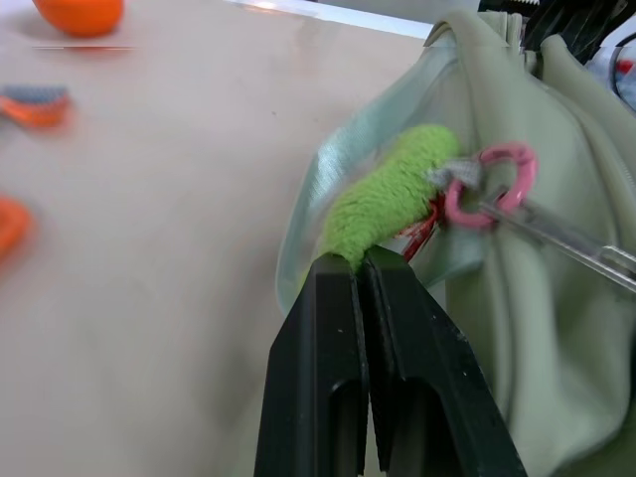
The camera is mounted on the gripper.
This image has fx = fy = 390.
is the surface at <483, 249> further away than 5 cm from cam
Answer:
Yes.
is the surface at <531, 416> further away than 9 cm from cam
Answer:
No.
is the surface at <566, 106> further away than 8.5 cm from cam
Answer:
Yes.
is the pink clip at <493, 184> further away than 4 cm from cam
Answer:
Yes.
